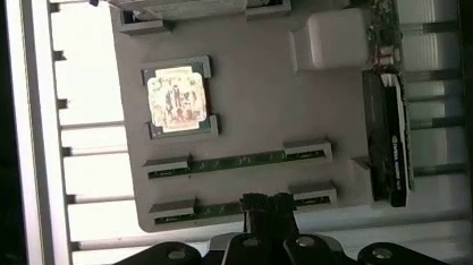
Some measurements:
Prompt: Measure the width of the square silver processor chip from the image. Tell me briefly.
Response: The real-world width of the square silver processor chip is close to 4.5 cm.

